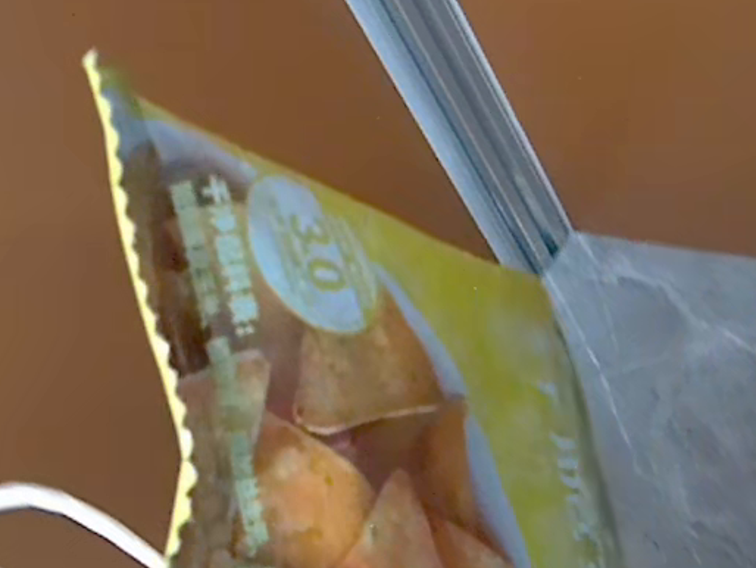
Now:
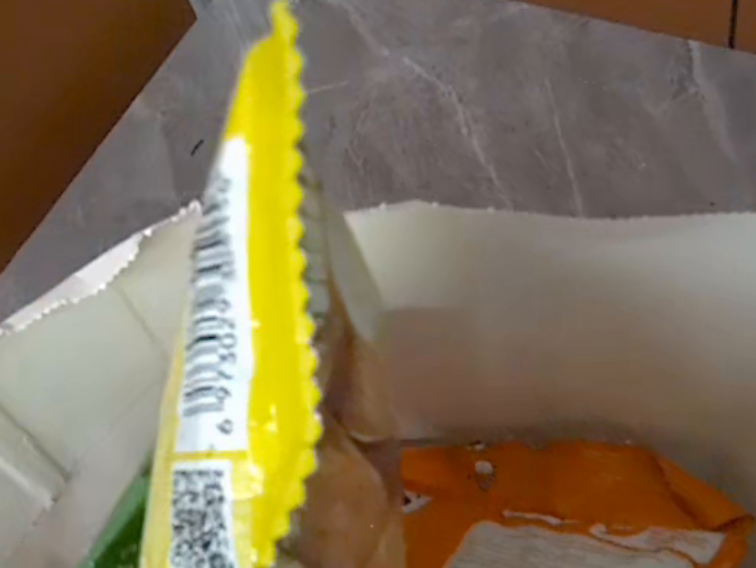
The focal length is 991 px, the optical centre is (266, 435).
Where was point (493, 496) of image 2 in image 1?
out of view
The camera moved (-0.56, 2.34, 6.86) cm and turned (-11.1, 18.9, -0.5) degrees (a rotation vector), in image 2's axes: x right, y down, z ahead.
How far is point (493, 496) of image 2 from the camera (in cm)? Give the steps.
Same point in image 1: out of view, so can't triangulate
Estimated depth ≈ 25.0 cm
